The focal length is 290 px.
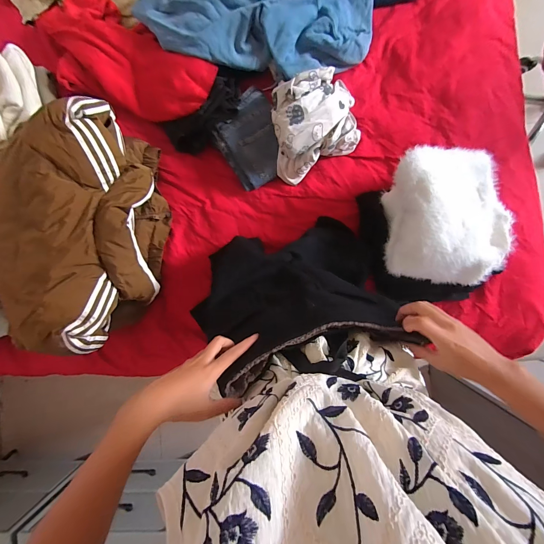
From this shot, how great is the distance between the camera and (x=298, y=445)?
20.0 cm

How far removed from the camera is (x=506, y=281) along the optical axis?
68.9cm

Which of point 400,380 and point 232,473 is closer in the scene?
point 232,473

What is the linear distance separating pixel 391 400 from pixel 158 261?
0.637m

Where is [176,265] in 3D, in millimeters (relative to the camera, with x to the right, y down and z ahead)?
(-253, -18, 760)

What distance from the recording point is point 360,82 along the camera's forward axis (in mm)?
749

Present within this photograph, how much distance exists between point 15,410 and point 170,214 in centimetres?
150.9

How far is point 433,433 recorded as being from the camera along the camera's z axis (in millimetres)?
211

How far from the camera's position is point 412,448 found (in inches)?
7.48

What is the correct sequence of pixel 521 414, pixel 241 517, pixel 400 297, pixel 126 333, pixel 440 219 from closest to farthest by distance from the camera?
pixel 241 517
pixel 521 414
pixel 440 219
pixel 400 297
pixel 126 333

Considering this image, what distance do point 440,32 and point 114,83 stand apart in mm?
814

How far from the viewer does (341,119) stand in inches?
25.75

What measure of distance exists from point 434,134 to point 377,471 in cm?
82.0

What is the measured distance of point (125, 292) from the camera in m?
0.620

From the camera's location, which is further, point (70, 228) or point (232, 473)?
point (70, 228)

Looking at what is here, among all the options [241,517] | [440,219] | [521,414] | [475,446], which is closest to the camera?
[241,517]

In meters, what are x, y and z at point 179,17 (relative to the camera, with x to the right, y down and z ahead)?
(-0.220, -0.608, 0.682)

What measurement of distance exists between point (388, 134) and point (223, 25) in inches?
18.69

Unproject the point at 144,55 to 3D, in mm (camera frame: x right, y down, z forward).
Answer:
(-318, -539, 711)

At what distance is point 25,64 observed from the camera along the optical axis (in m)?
0.689

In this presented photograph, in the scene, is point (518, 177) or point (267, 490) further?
point (518, 177)

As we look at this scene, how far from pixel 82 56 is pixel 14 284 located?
589mm

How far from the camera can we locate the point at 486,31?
727 millimetres
